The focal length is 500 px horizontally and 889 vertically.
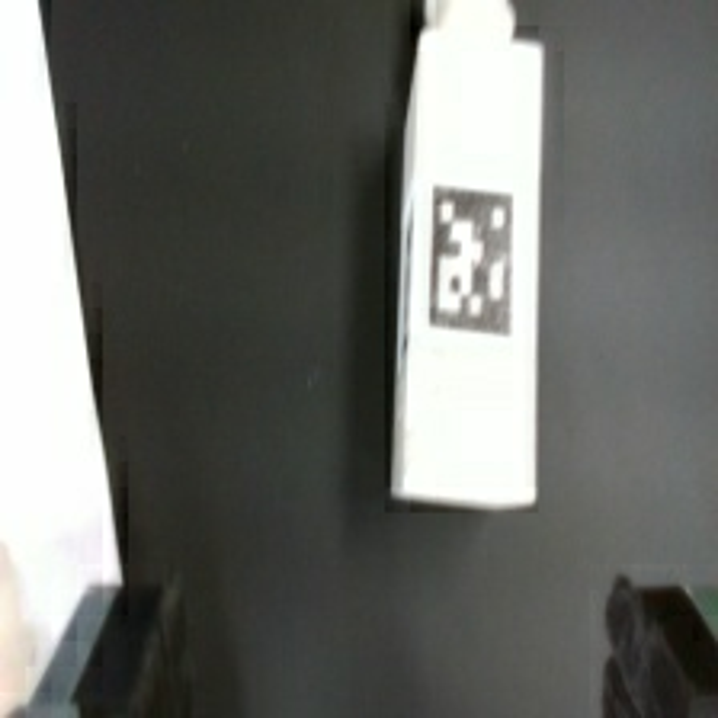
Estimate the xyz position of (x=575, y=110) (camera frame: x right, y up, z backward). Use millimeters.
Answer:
(66, 43, -158)

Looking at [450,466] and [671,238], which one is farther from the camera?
[671,238]

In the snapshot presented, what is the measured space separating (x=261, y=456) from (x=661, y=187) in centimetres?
13.0

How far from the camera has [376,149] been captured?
0.15 metres

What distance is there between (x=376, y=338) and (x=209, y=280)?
5.0cm

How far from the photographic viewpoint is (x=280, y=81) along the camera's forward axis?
6.14 inches

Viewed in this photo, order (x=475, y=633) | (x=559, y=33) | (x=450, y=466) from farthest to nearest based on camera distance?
(x=559, y=33) > (x=475, y=633) > (x=450, y=466)

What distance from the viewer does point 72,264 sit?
14.6 cm

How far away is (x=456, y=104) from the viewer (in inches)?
4.88

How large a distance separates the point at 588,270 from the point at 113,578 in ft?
0.47

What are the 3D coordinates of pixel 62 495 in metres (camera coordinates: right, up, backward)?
(-0.079, -0.021, -0.134)

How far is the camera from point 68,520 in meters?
0.13

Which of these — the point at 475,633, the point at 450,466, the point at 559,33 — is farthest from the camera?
the point at 559,33

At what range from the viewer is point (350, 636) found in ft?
0.46

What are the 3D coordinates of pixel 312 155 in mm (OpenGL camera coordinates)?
(-16, 34, -154)

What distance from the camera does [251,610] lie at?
0.457ft

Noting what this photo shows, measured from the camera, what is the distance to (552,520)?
0.475 feet

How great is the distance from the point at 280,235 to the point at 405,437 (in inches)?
2.25

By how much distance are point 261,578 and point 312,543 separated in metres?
0.01

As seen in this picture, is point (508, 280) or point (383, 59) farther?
point (383, 59)

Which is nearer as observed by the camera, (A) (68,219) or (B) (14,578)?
(B) (14,578)

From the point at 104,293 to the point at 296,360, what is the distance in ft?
0.19

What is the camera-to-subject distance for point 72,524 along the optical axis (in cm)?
13.3
